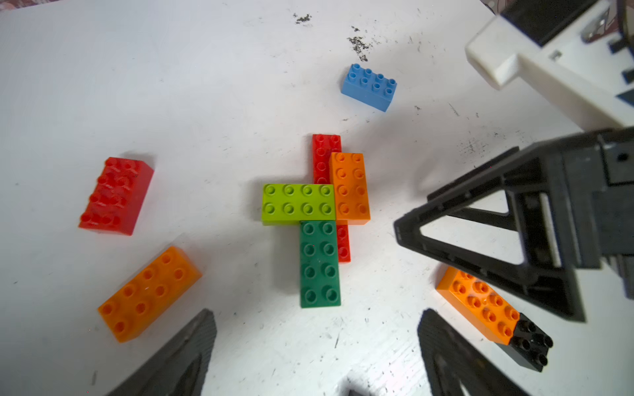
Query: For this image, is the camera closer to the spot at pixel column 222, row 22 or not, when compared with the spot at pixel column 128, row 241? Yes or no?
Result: no
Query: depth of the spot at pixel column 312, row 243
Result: 18.6 cm
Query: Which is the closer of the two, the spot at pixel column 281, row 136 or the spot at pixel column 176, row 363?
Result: the spot at pixel column 176, row 363
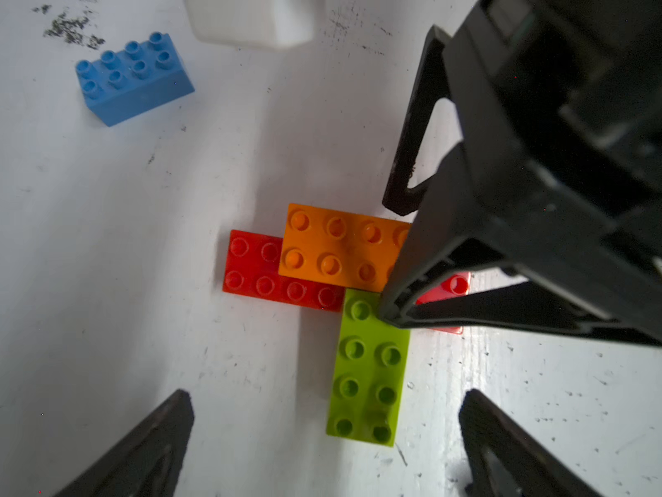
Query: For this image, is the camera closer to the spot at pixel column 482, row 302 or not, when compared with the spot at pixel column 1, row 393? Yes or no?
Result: yes
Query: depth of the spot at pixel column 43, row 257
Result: 16.7 cm
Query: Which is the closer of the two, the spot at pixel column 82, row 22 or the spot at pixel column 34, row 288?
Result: the spot at pixel column 34, row 288
